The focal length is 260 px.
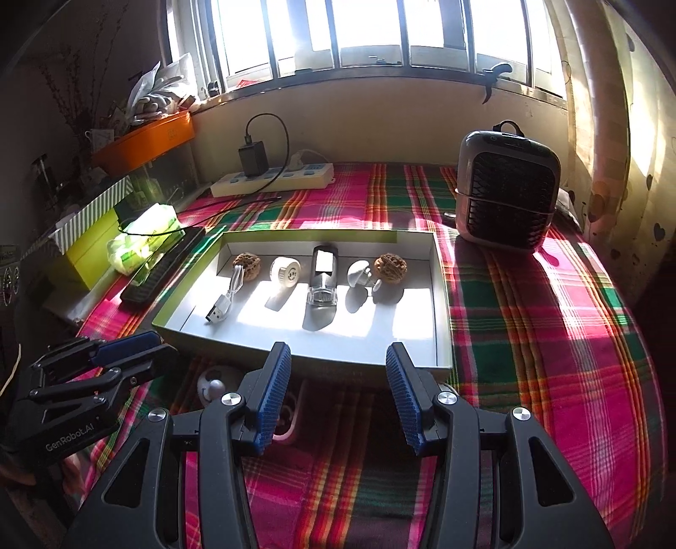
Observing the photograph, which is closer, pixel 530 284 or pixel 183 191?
pixel 530 284

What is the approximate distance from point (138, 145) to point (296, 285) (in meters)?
0.462

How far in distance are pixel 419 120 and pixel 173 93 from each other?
527mm

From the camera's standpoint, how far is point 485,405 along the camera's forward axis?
147 mm

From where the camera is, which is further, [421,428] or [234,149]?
[234,149]

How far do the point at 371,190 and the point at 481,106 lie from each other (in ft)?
1.025

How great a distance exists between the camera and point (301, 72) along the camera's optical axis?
414mm

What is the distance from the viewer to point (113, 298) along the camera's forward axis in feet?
0.946

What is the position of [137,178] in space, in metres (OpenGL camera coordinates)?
(-0.437, 0.233, -0.417)

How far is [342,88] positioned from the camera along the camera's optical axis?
421 mm

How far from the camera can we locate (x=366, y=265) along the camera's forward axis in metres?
0.231

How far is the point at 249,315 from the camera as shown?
234 mm

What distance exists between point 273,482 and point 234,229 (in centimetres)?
33.7

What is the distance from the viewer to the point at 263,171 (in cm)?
47.7

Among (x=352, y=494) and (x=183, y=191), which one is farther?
(x=183, y=191)

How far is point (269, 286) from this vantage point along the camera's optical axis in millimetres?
261

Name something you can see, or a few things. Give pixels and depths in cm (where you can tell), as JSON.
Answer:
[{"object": "shallow grey cardboard tray", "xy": [380, 359]}, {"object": "white round gadget", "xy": [217, 387], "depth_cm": 15.6}, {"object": "black-and-clear bottle", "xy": [323, 275]}, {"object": "dark phone", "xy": [165, 265], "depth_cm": 30.3}, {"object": "green tissue pack", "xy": [145, 238], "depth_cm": 33.3}, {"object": "charger", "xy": [252, 159], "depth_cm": 44.5}]

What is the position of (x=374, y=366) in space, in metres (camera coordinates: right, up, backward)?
(0.023, -0.049, -0.147)
